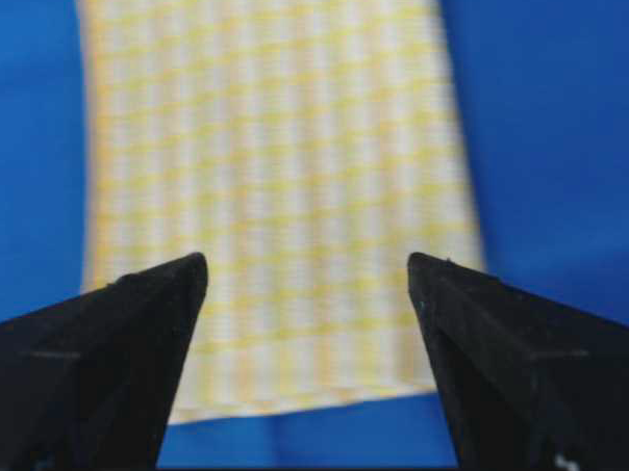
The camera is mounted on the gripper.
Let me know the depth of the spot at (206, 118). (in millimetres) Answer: The camera is 253 mm from the spot at (206, 118).
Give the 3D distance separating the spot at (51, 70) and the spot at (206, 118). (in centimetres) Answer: I get 7.7 cm.
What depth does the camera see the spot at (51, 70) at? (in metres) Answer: The depth is 0.279 m.
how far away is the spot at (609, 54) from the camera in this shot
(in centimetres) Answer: Its depth is about 23.1 cm.
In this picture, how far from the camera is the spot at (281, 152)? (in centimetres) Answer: Its depth is about 24.3 cm.
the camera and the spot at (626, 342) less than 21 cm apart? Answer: Yes
